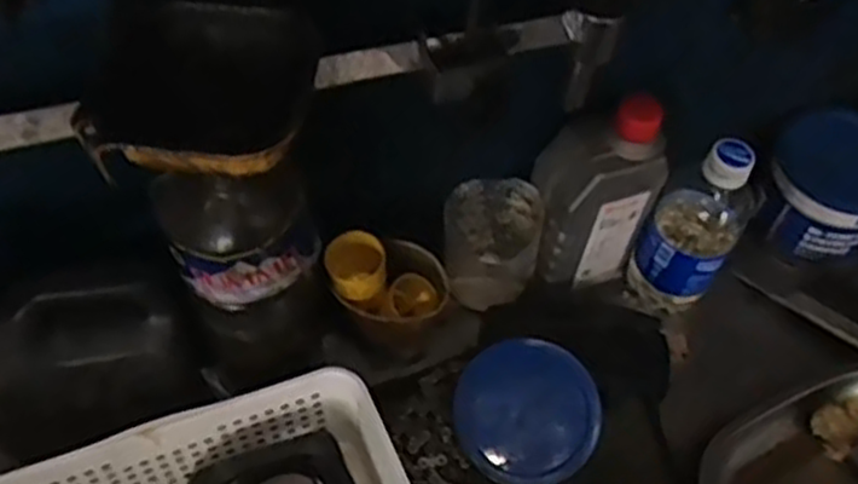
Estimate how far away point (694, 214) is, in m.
0.613
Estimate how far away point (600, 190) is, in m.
0.603
